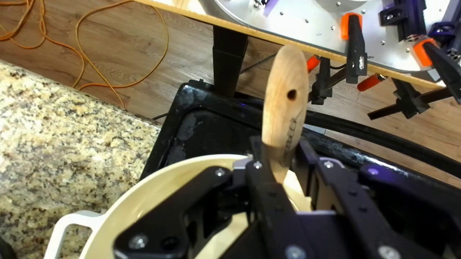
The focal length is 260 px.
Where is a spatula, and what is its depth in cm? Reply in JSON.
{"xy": [284, 108], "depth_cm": 14.5}
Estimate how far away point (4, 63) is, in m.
0.403
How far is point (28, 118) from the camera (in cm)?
39.0
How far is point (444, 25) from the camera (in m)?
0.394
